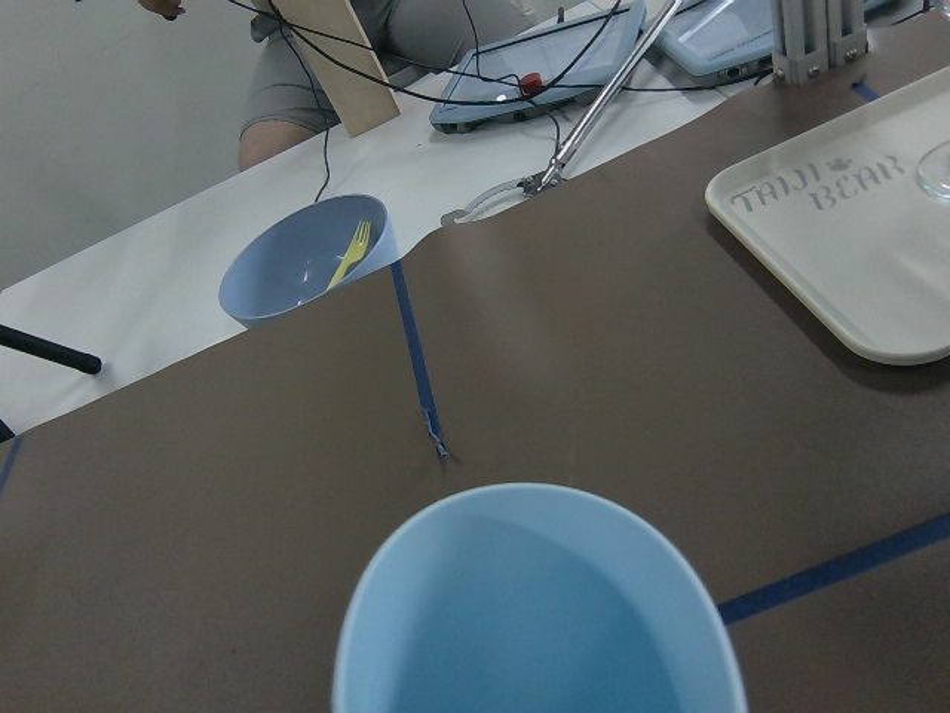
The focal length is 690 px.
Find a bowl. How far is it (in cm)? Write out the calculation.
Position in the image: (285, 268)
Edge pixels: (228, 313), (375, 199)
Size in the image = √((375 - 228)² + (313 - 199)²) = 186 px
True size ≈ 19.3 cm
Depth = focal length · true size / size in the image = 690 · 19.3 / 186 = 71.6 cm
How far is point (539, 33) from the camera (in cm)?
105.2
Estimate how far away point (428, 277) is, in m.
0.579
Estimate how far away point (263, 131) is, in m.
1.260
